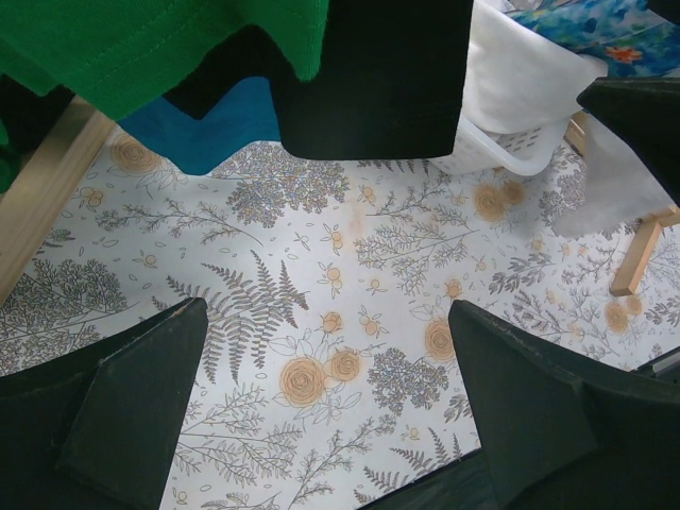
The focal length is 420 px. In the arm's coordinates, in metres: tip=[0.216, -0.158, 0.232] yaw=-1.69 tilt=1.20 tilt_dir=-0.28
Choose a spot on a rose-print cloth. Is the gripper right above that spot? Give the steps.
Rose-print cloth: pixel (329, 266)
Where the gripper would land: (229, 350)
Offset right in the image ≈ 0.085 m
Offset up in the image ≈ 0.079 m
Image right, in the arm's axes = (cos(yaw), sin(yaw)) = (cos(-1.69), sin(-1.69)) = (-0.119, -0.993)
Image up, in the arm's axes = (-sin(yaw), cos(yaw)) = (0.993, -0.119)
Move = offset right · image right + offset up · image up = 0.085 · (-0.119, -0.993) + 0.079 · (0.993, -0.119) = (0.068, -0.094) m
Goal = tip + move = (0.216, -0.158) + (0.068, -0.094) = (0.284, -0.252) m
Distance to move = √(0.068² + (-0.094)²) = 0.116 m
Lined up (within 0.02 m)? 0.116 ≥ 0.02, so no
